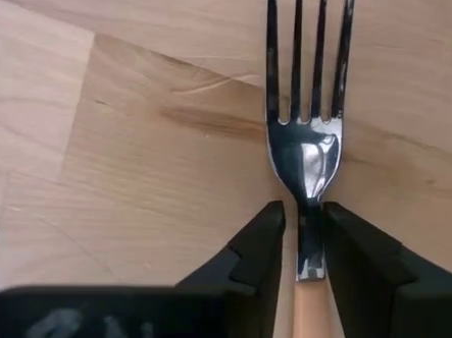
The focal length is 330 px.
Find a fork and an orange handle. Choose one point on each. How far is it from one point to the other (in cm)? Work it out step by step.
Fork: pixel (306, 127), depth ≈ 10.2 cm
Orange handle: pixel (310, 316), depth ≈ 11.3 cm
Gap across the image ≈ 6.4 cm
Depth gap = 11.3 − 10.2 = 1.1 cm
Straight-line distance = √(gap across the image² + depth gap²) = √(6.4² + 1.1²) = 6.5 cm
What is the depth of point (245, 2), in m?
0.098
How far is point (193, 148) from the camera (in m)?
0.104
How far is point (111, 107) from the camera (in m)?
0.100
